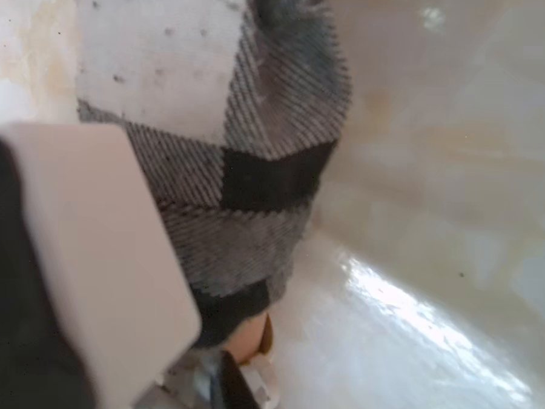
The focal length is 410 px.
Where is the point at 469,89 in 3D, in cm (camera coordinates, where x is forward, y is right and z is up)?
(10.6, 4.2, 2.5)

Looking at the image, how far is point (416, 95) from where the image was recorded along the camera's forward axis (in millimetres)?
110

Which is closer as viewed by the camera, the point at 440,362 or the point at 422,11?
the point at 422,11

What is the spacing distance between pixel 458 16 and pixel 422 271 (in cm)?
5.9

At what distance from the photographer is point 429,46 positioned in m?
0.106

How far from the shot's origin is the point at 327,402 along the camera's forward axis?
146 millimetres

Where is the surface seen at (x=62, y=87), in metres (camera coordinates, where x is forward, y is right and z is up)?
(0.156, -0.090, 0.047)

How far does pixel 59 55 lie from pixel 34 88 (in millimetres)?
24

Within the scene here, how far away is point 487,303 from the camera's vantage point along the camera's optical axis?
120mm

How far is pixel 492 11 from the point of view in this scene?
100mm

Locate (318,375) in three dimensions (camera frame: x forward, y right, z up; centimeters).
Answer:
(14.5, 1.2, -4.9)

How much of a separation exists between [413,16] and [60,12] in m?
0.128

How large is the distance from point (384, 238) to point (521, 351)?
0.036m

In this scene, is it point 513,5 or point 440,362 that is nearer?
point 513,5

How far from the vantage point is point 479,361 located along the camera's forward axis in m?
0.125

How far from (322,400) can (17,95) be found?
173 millimetres

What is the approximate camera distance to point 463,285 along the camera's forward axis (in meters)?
0.120

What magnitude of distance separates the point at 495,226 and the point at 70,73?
147 mm

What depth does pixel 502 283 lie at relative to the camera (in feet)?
0.384

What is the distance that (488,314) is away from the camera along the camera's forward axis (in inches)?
4.73

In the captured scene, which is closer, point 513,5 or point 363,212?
point 513,5
